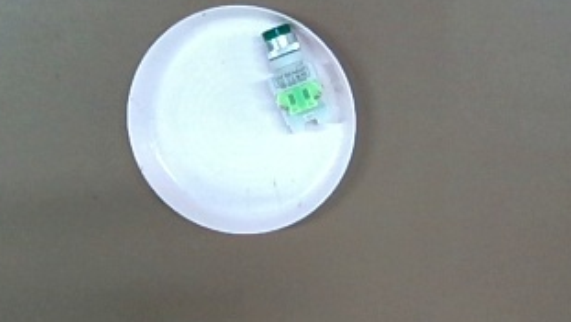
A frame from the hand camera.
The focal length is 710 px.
> Judging by the image, how wide do you think the pale round plate seen at (217, 153) is?
A. 291 millimeters
B. 186 millimeters
C. 455 millimeters
D. 713 millimeters
B
> Tell me the distance from the viewpoint to the pale round plate seen at (217, 153).
A. 898 millimeters
B. 596 millimeters
B
